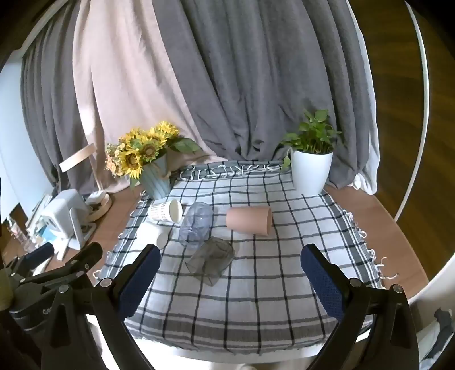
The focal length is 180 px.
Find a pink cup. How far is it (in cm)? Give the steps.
Location: (249, 221)
Endpoints: (248, 234), (249, 206)
Apparent size = √((249 − 248)² + (234 − 206)²) = 28 px
Actual size ≈ 7.0 cm
Depth = focal length × actual size ÷ apparent size = 180 × 7.0 ÷ 28 = 45.0 cm
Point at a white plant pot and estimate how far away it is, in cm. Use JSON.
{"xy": [311, 172], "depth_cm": 48.1}
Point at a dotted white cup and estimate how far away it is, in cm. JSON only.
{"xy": [165, 211], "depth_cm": 47.4}
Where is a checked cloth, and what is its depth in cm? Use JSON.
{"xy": [256, 285], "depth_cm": 32.3}
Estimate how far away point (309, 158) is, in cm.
45.4
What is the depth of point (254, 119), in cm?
57.3
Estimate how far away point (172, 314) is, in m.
0.28
